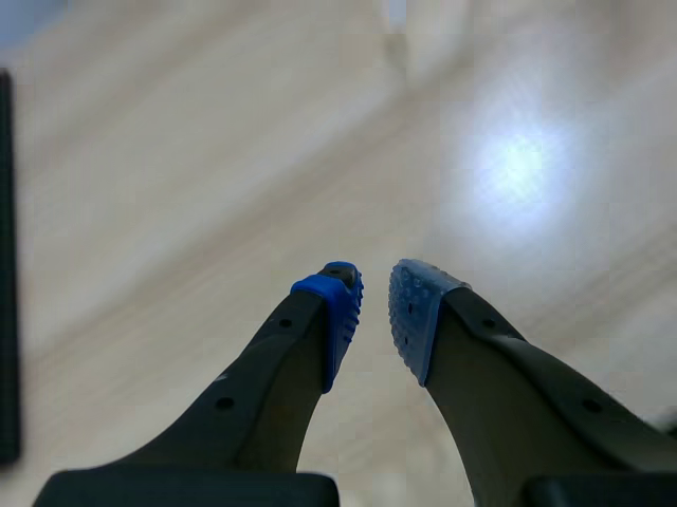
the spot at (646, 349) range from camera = 15.9 cm
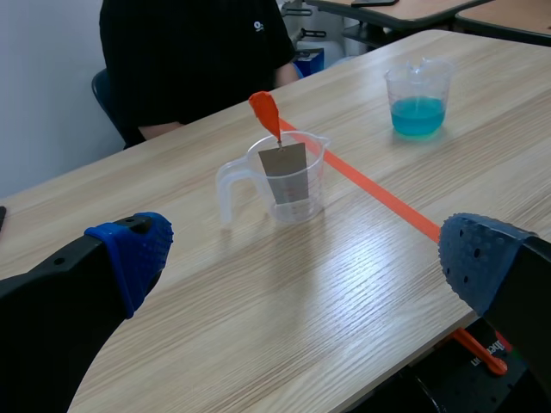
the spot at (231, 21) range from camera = 73.7 cm
